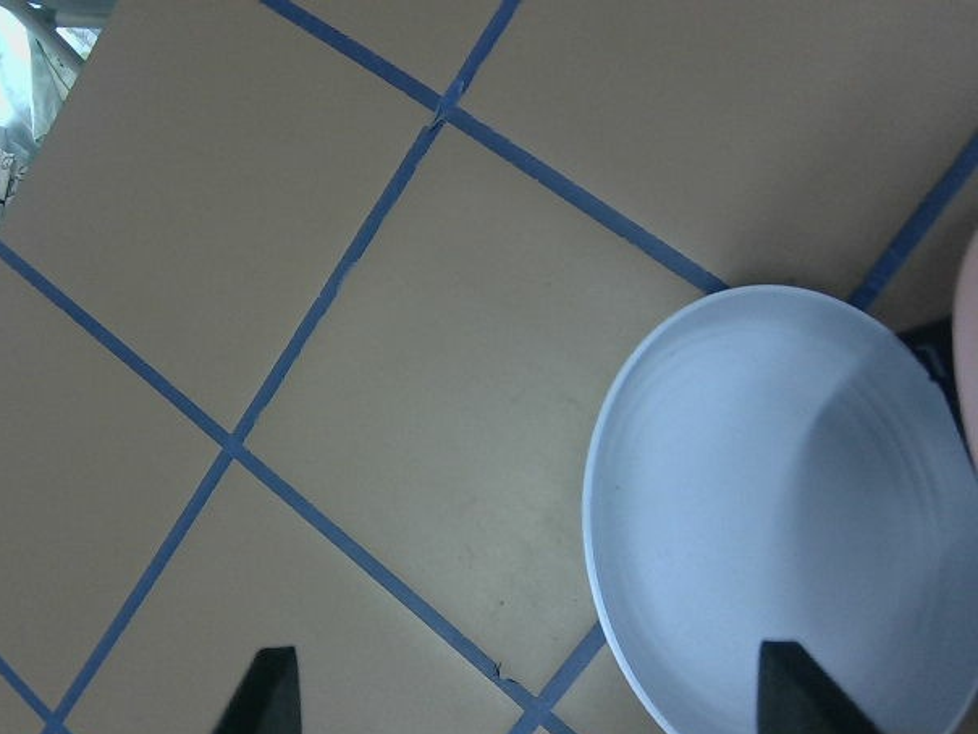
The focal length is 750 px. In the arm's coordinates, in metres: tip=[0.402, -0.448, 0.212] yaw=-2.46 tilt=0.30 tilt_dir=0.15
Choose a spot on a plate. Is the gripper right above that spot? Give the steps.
Plate: at (781, 489)
Spot straight below the gripper: (597, 537)
Gap right in the image ≈ 0.079 m
Gap up in the image ≈ 0.015 m
Image right, in the arm's axes = (cos(yaw), sin(yaw)) = (cos(-2.46), sin(-2.46)) = (-0.777, -0.630)
Image up, in the arm's axes = (-sin(yaw), cos(yaw)) = (0.630, -0.777)
Move = gap right × image right + gap up × image up = 0.079 × (-0.777, -0.630) + 0.015 × (0.630, -0.777) = (-0.052, -0.061) m
Goal = tip + move = (0.402, -0.448) + (-0.052, -0.061) = (0.350, -0.509) m
Distance to move = √((-0.052)² + (-0.061)²) = 0.080 m
Lined up (within 0.02 m)? 0.080 ≥ 0.02, so no
